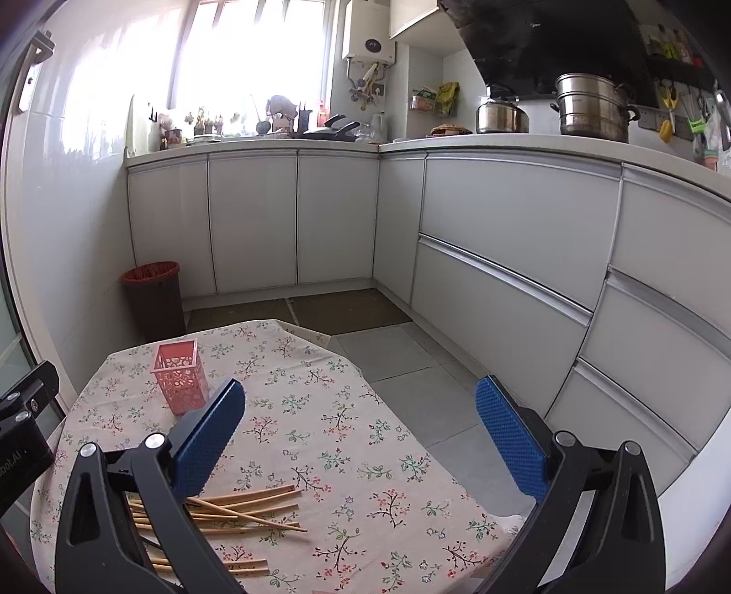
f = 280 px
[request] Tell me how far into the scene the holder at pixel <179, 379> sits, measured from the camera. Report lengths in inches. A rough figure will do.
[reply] Somewhere near 14 in.
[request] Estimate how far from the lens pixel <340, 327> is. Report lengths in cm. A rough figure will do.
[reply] Looks like 119 cm.
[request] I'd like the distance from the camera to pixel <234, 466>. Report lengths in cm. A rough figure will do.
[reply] It's roughly 31 cm from the lens.
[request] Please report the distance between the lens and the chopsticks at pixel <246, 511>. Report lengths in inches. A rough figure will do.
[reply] Maybe 10 in.
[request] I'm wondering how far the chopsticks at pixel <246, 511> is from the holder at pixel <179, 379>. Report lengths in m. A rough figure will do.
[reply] It's about 0.22 m.
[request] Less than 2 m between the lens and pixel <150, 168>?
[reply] Yes
